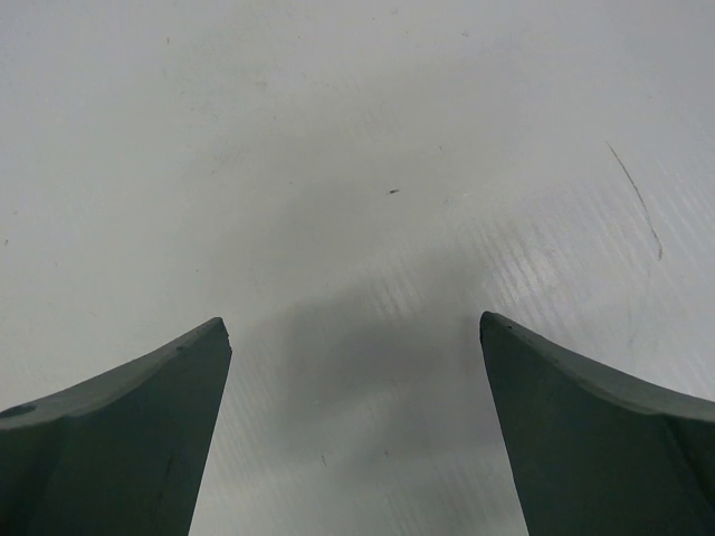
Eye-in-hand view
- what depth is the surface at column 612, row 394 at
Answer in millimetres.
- 79 mm
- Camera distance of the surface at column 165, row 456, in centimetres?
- 10.0 cm
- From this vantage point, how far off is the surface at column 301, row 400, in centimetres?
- 19.9 cm
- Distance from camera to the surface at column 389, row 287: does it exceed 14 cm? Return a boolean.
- True
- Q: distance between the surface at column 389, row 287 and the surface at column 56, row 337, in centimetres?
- 17.7 cm
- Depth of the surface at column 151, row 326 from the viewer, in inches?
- 8.4 in
